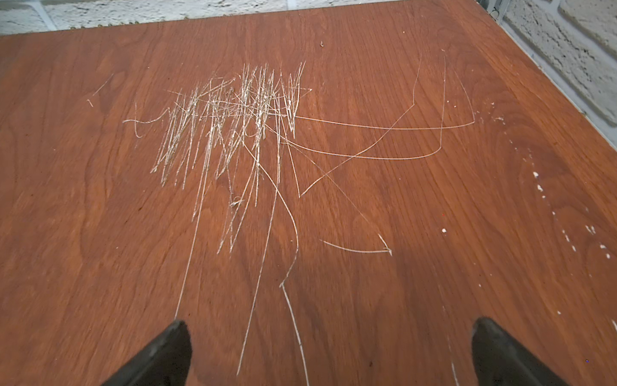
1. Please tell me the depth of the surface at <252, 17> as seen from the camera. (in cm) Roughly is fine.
35
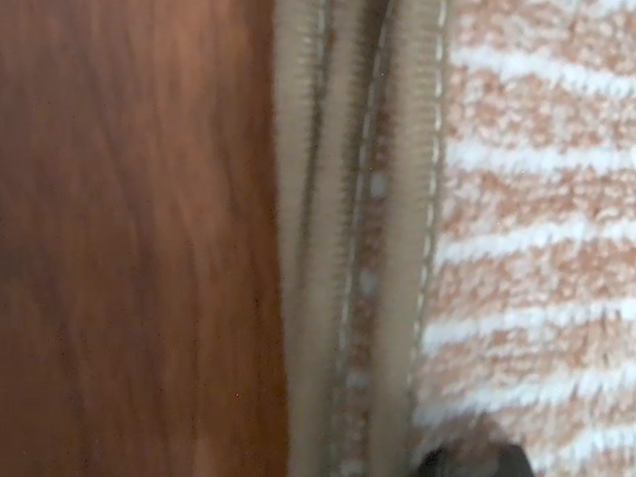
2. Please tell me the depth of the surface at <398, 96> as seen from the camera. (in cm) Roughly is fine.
8
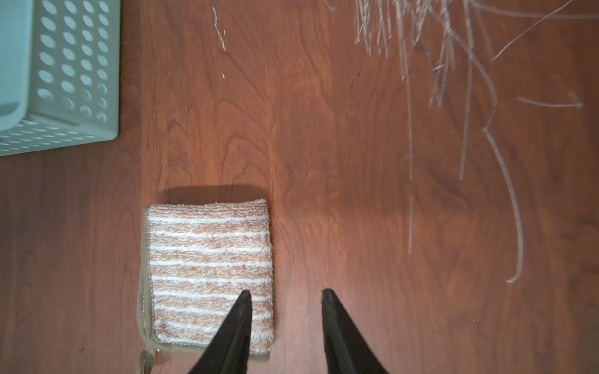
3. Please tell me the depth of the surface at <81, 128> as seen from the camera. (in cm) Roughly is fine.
21
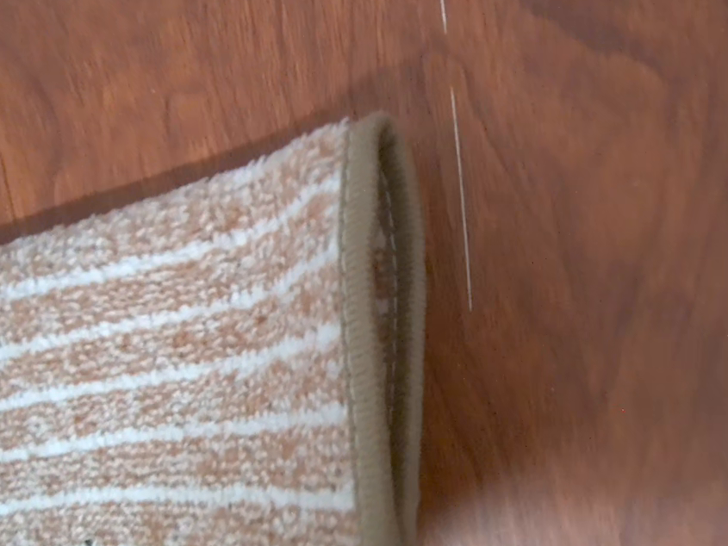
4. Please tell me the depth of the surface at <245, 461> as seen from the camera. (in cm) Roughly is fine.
14
